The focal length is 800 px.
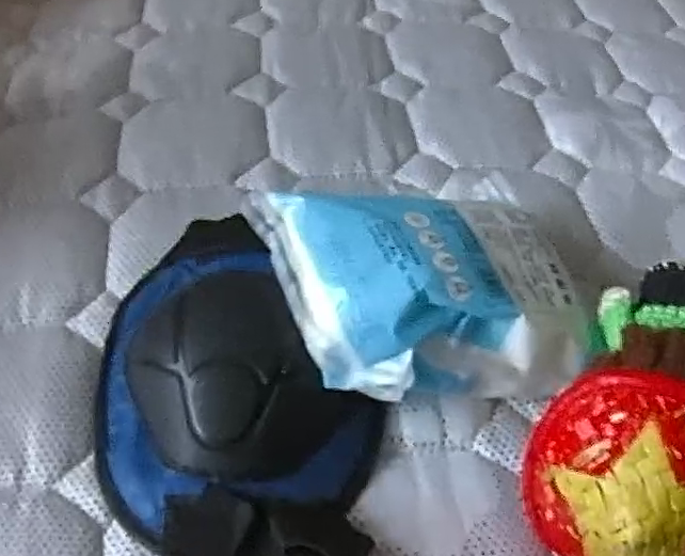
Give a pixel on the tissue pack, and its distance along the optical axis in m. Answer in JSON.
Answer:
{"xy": [404, 284], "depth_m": 0.246}

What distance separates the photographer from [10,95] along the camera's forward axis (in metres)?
0.406

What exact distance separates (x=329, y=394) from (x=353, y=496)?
0.113 ft

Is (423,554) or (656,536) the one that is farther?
(423,554)

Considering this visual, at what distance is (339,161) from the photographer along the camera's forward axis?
0.374m

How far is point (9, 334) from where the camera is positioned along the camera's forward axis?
294mm

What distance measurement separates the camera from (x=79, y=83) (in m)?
0.414

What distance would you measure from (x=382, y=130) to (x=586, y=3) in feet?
0.757

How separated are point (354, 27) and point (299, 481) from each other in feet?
0.999

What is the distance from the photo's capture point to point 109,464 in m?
0.254

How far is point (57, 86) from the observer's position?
0.411 meters

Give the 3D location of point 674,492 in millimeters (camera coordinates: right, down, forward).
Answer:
(91, 55, 199)

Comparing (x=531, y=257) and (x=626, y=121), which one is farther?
(x=626, y=121)

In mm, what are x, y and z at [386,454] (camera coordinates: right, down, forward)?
(15, 59, 266)

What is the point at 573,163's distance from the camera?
15.18 inches

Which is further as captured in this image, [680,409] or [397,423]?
[397,423]

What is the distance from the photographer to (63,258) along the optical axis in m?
0.323

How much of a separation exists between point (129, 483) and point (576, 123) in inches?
11.58
